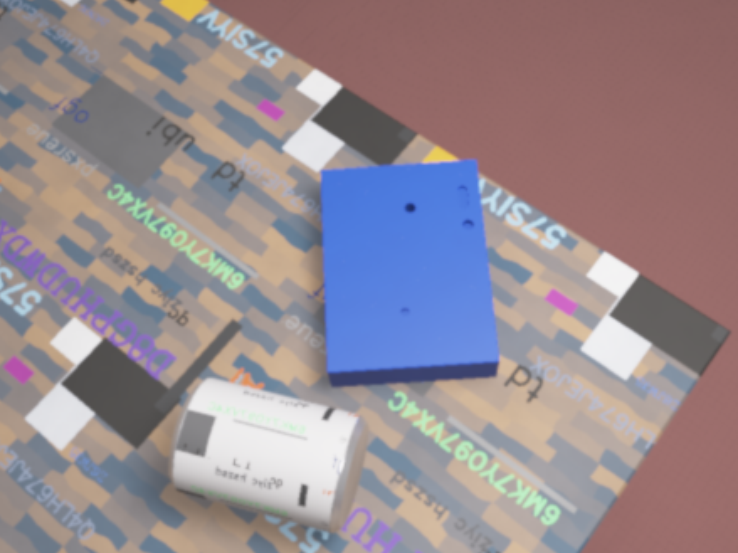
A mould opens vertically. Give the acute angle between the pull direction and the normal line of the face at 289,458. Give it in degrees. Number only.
11
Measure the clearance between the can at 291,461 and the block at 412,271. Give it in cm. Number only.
2.6
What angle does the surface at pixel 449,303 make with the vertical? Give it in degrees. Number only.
90
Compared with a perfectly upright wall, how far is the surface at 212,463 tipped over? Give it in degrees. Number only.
56
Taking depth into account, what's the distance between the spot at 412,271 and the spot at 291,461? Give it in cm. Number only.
16.5
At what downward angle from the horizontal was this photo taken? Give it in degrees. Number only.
65
